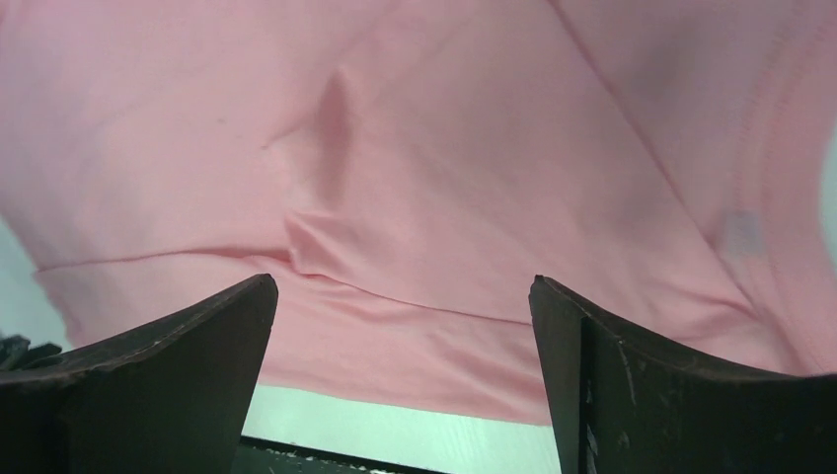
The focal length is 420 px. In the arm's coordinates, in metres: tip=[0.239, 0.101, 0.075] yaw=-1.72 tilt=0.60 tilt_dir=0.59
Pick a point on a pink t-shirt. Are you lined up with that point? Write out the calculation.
Pink t-shirt: pixel (405, 152)
Going straight down, the gripper lands at: (457, 221)
Offset right in the image ≈ -0.026 m
Offset up in the image ≈ 0.031 m
Image right, in the arm's axes = (cos(yaw), sin(yaw)) = (cos(-1.72), sin(-1.72)) = (-0.149, -0.989)
Image up, in the arm's axes = (-sin(yaw), cos(yaw)) = (0.989, -0.149)
Move = offset right × image right + offset up × image up = -0.026 × (-0.149, -0.989) + 0.031 × (0.989, -0.149) = (0.035, 0.021) m
New position = tip + move = (0.239, 0.101) + (0.035, 0.021) = (0.274, 0.122) m
Distance to move = √(0.035² + 0.021²) = 0.041 m
Lined up (within 0.02 m)? 0.041 ≥ 0.02, so no
